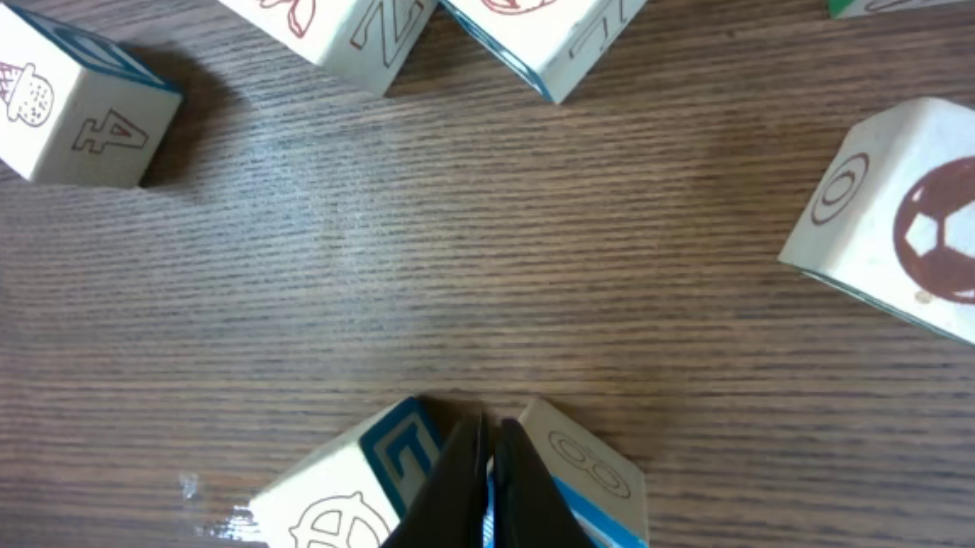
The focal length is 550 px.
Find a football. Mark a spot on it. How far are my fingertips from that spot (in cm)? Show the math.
Where the fingertips would meet: at (488, 445), depth: about 9.5 cm
Football: at (935, 229), depth: about 8.0 cm
Ahead = object depth - fingertip depth = 8.0 - 9.5 = -1.5 cm
Right of the fingertips: about 6.6 cm
Down from the fingertips: about -3.7 cm
Total distance = sqrt(ahead^2 + right^2 + down^2) = sqrt((-1.5)^2 + 6.6^2 + (-3.7)^2) = 7.7 cm
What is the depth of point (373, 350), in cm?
13.5
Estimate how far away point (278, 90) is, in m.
0.138
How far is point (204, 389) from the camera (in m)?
0.149
